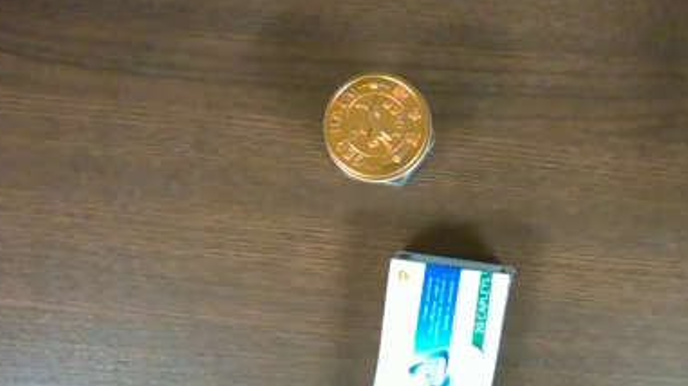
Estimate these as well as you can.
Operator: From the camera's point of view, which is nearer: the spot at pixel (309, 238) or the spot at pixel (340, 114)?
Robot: The spot at pixel (340, 114).
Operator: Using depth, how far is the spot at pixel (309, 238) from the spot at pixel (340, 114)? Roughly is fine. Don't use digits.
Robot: Three inches.
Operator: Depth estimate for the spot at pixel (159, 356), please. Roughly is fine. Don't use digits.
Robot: Eleven inches.
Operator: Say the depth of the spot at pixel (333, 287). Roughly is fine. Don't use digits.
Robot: Ten inches.
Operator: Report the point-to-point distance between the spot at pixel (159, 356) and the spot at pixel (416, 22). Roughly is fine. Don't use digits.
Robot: Seven inches.
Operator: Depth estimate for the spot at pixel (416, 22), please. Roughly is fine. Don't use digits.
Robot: Ten inches.
